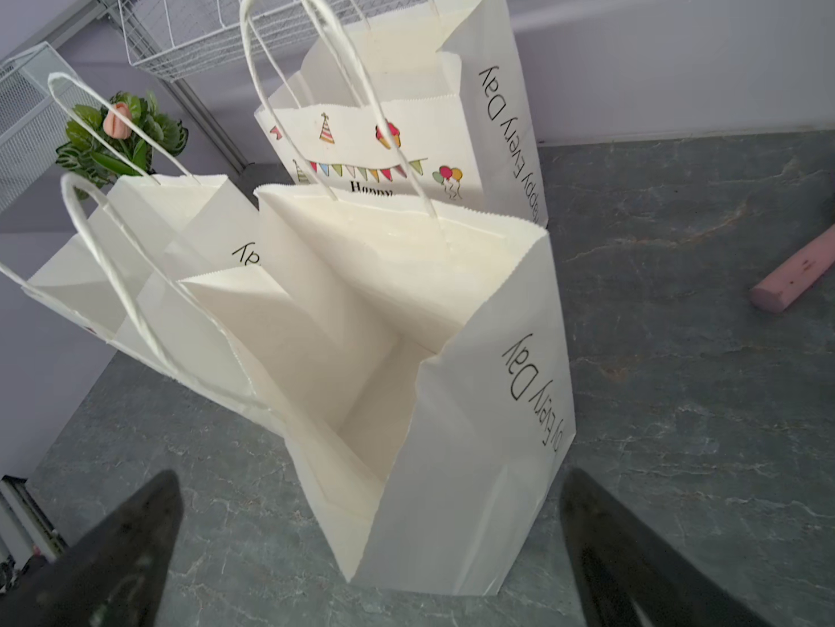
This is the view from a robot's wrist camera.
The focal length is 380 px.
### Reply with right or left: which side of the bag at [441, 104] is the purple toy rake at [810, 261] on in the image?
right

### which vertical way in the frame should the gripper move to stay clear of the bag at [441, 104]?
down

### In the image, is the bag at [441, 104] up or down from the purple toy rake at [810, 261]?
up

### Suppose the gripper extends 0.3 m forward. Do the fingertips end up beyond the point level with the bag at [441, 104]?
yes

